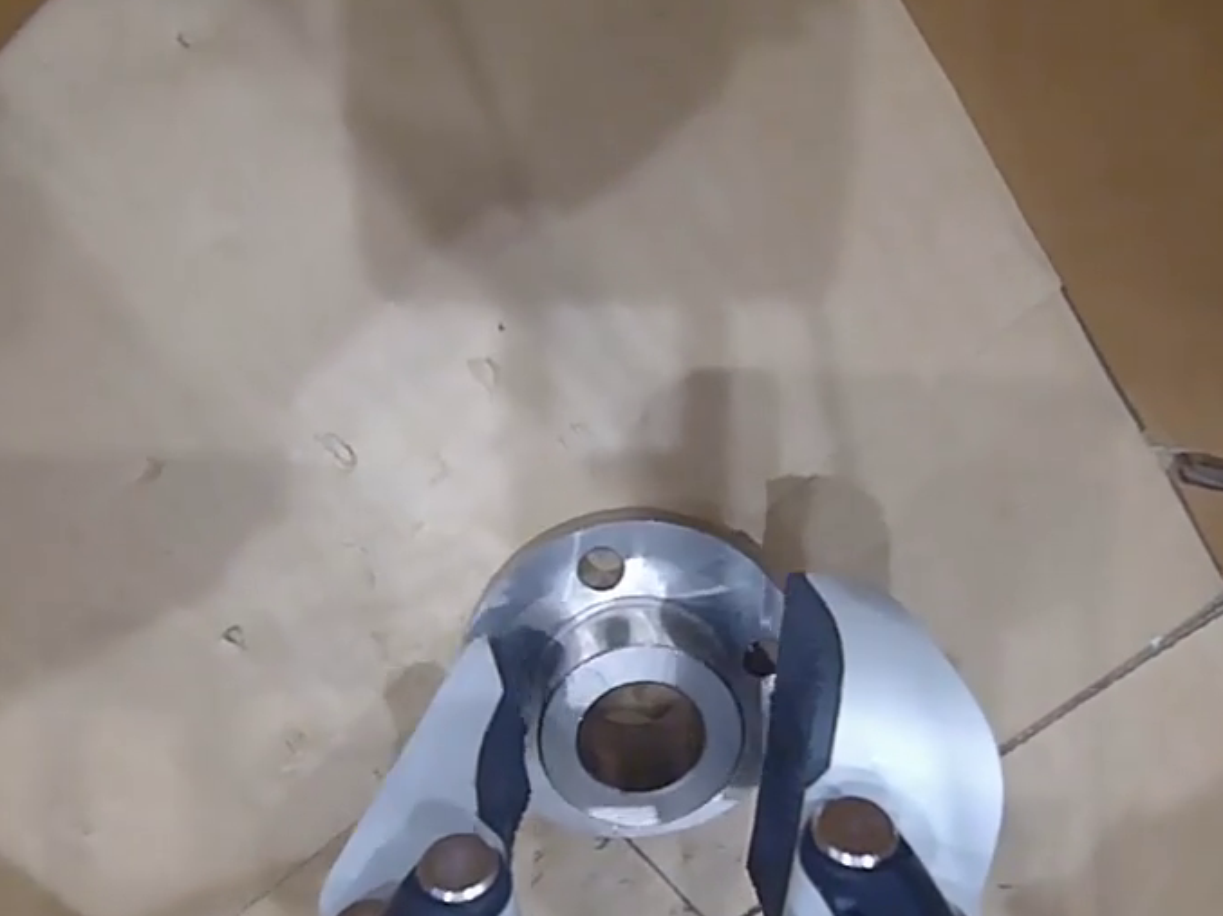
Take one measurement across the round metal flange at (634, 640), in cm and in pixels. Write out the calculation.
Physical size ~ 4.9 cm
Endpoints: (590, 519), (702, 823)
Size in pixels = sqrt((702 - 590)**2 + (823 - 519)**2) = 324 px
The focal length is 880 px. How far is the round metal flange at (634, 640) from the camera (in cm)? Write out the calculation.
Depth = focal length * physical size / size in pixels = 880 * 4.9 / 324 = 13.3 cm
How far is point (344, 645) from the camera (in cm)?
14.6
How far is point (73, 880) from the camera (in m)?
0.154
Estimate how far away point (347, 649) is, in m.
0.147
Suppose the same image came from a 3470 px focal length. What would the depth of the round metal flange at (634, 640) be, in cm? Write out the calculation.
Depth = focal length * physical size / size in pixels = 3470 * 4.9 / 324 = 52.5 cm
